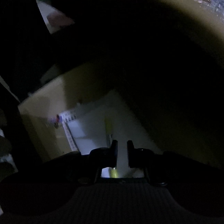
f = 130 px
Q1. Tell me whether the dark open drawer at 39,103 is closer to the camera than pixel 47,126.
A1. Yes

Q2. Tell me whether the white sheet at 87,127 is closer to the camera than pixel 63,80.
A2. No

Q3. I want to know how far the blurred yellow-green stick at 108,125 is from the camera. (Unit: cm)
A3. Depth: 26.5 cm.

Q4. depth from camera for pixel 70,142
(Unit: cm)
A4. That's 25.8 cm.

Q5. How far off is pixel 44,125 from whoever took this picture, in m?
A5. It's 0.255 m away.

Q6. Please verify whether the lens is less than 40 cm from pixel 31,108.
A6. Yes

